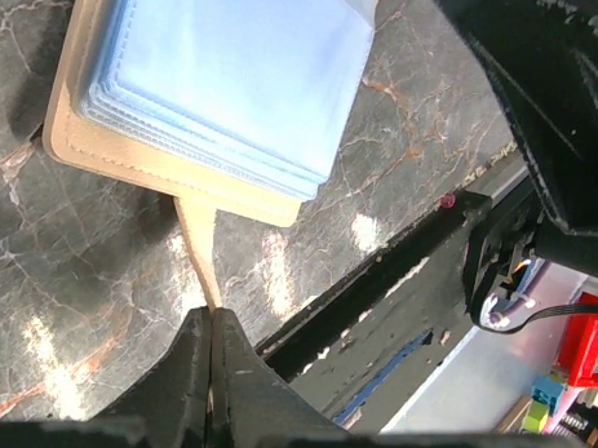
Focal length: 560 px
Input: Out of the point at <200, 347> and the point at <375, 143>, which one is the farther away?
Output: The point at <375, 143>.
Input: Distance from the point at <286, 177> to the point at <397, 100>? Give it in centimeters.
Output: 9.1 centimetres.
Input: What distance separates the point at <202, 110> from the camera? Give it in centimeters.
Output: 13.3 centimetres.
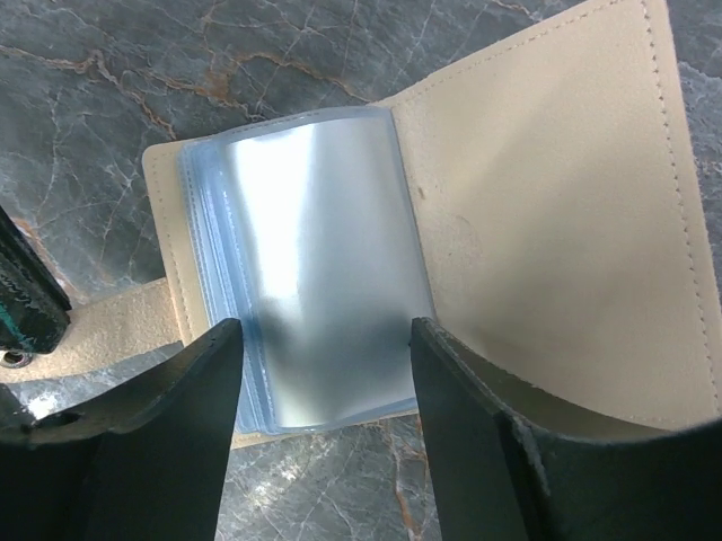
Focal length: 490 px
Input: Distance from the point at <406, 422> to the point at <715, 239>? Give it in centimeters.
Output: 11.5 centimetres.
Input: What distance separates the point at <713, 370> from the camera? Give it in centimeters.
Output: 15.8 centimetres.
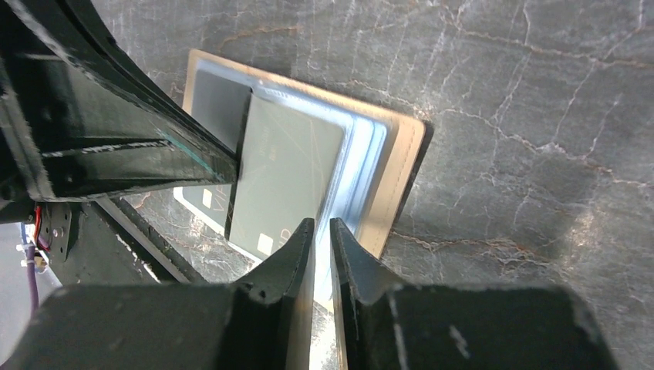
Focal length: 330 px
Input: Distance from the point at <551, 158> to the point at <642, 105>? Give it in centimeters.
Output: 2.8 centimetres.
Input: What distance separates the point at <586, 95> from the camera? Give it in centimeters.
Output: 11.1 centimetres.
